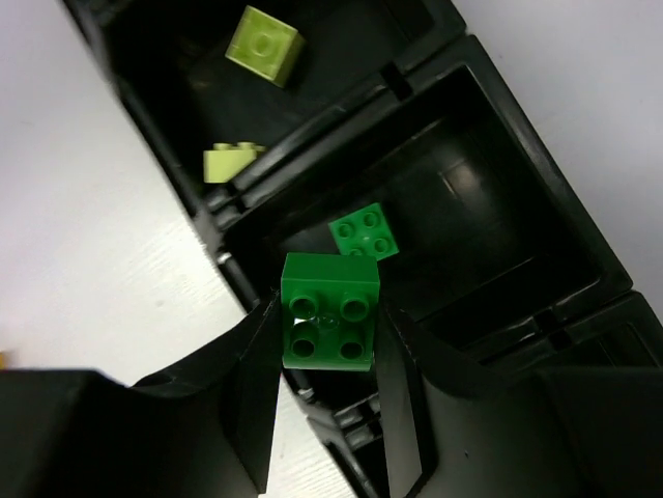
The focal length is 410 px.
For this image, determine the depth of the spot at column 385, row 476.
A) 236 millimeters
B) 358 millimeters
A
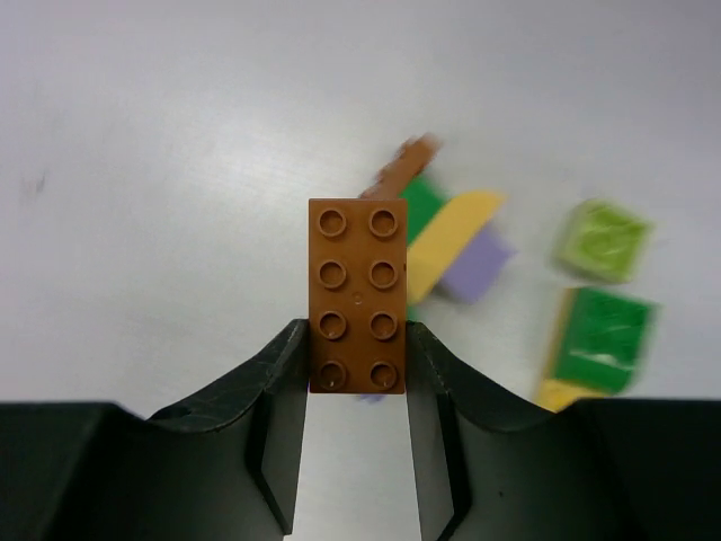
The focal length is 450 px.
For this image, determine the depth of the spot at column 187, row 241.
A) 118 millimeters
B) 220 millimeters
B
